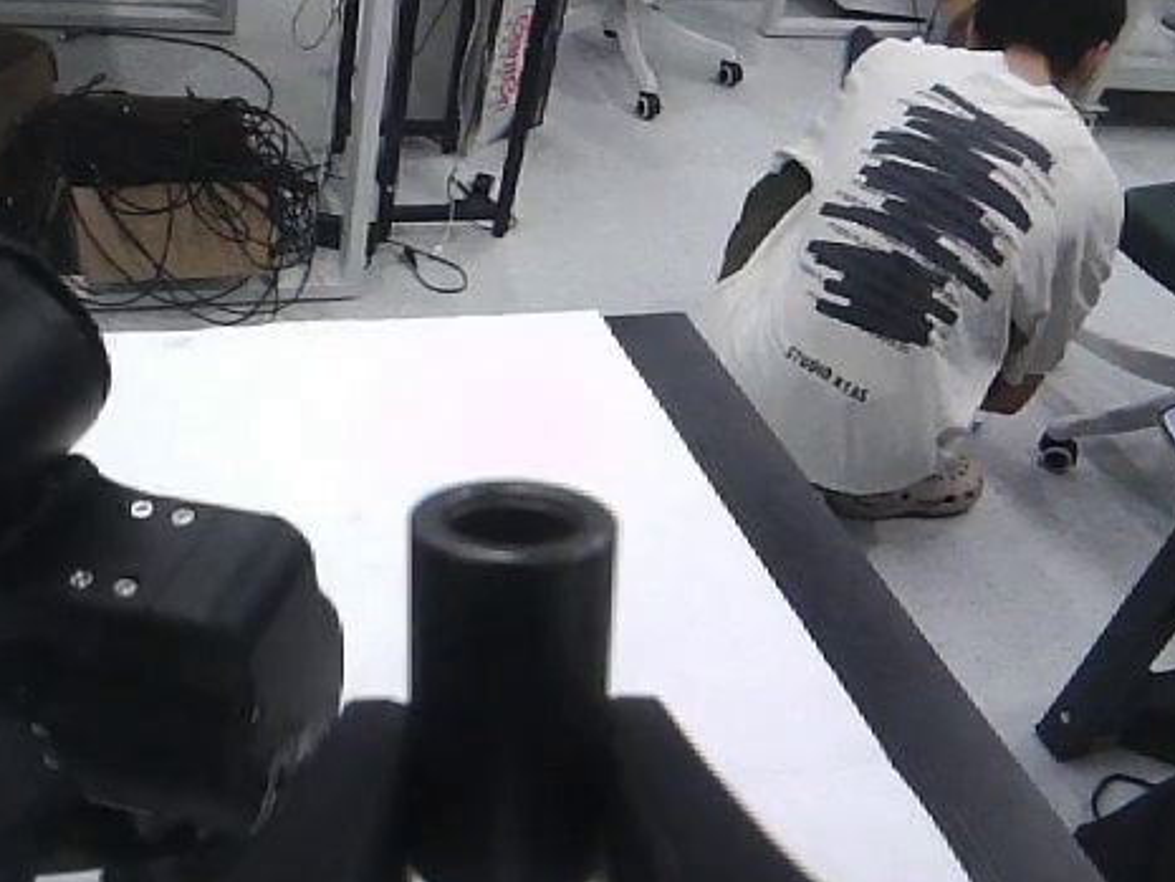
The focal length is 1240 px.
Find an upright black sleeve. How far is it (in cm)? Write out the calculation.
Pixel: (509, 655)
Edge pixels: (410, 693), (604, 699)
Apparent size = sqrt((604 - 410)^2 + (699 - 693)^2) = 194 px
Real size ≈ 1.7 cm
Distance from the camera = focal length * real size / apparent size = 1240 * 1.7 / 194 = 10.9 cm
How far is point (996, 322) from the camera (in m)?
1.501
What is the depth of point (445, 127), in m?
2.599
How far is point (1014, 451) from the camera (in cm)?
214.8
